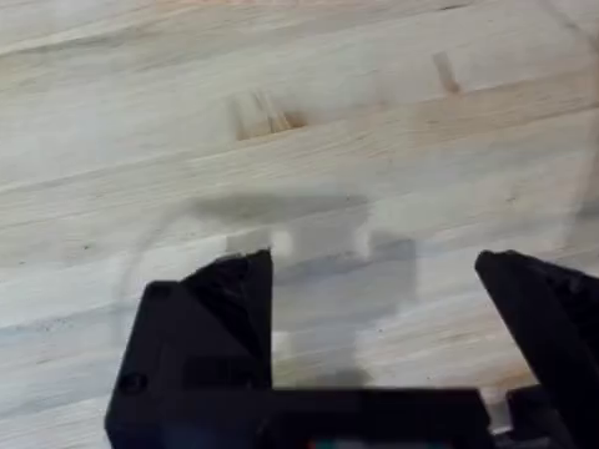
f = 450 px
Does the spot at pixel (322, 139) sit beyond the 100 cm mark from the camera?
No
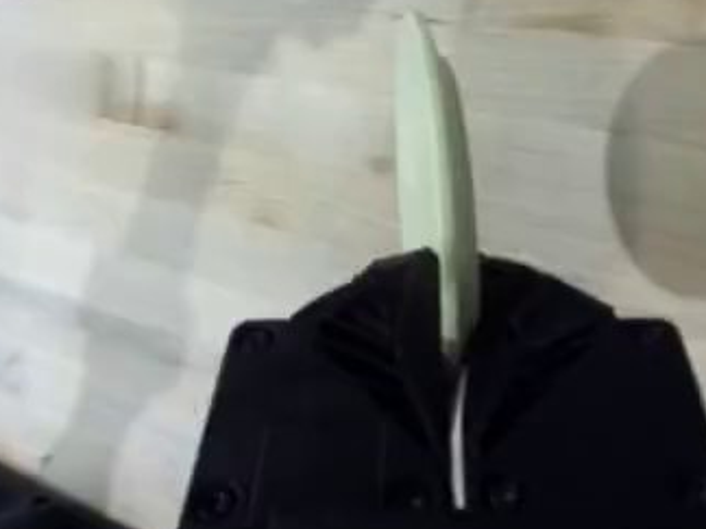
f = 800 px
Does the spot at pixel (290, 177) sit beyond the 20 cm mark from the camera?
Yes
